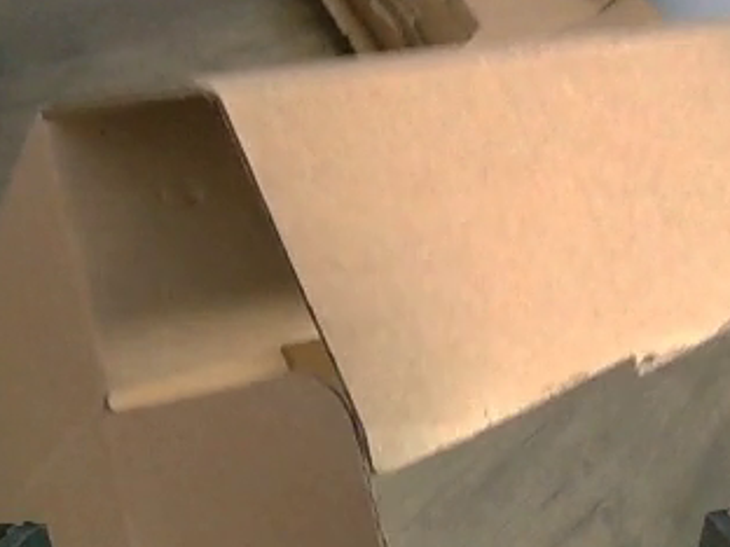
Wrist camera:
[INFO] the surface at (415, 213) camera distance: 14.0 centimetres.
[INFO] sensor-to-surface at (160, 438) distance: 16.1 centimetres.
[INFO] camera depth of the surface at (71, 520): 18.9 centimetres.
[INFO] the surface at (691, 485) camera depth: 60.9 centimetres.
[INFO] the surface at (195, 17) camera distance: 54.9 centimetres.
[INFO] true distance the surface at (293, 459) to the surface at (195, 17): 44.1 centimetres.
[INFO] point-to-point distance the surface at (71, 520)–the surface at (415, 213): 10.3 centimetres.
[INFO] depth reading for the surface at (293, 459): 16.0 centimetres.
